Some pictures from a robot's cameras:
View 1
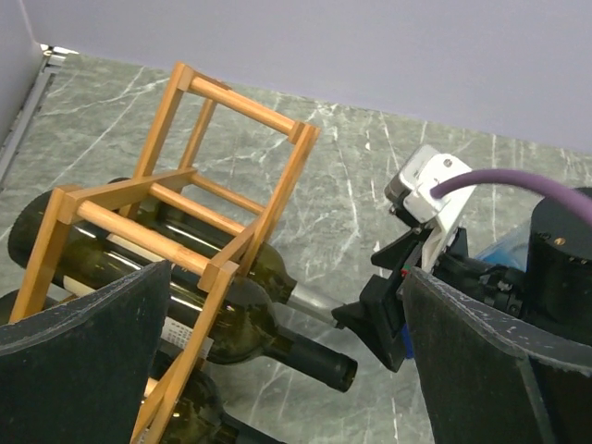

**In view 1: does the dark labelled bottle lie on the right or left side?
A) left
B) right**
A

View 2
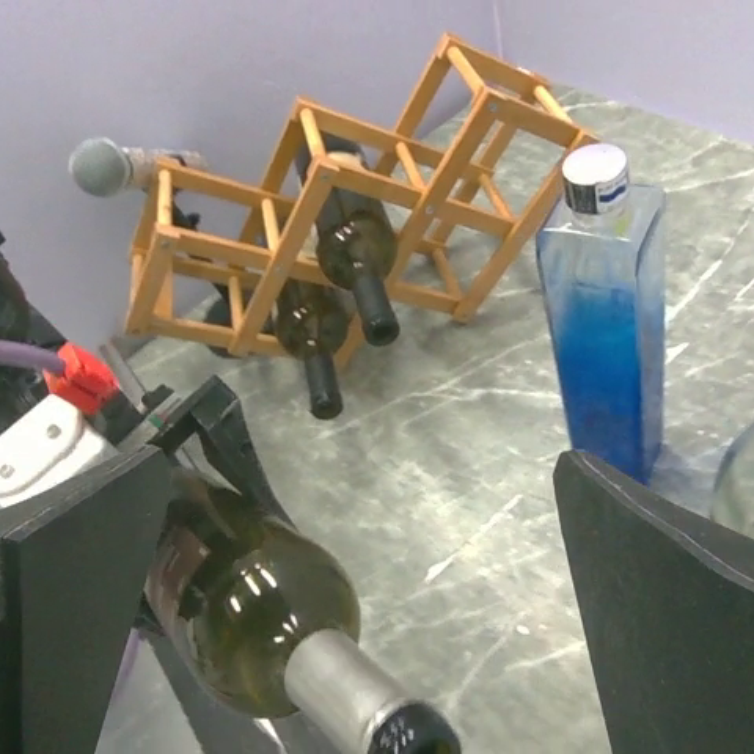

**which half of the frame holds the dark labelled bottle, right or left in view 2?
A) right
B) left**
B

